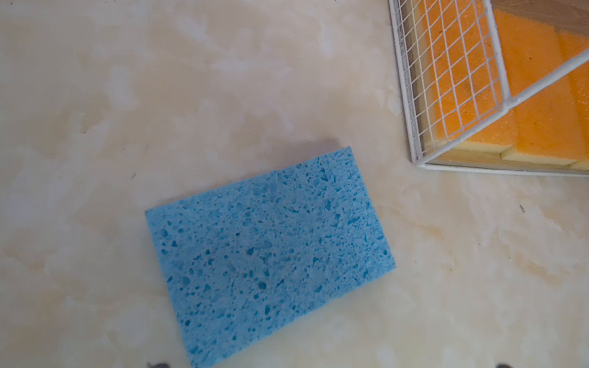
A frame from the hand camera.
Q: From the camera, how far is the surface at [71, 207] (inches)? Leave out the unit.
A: 6.9
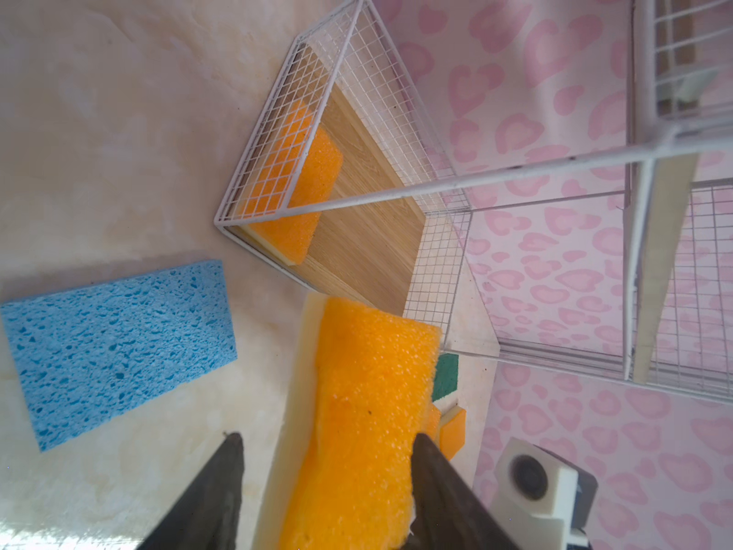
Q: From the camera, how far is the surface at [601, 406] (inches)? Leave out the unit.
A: 32.6
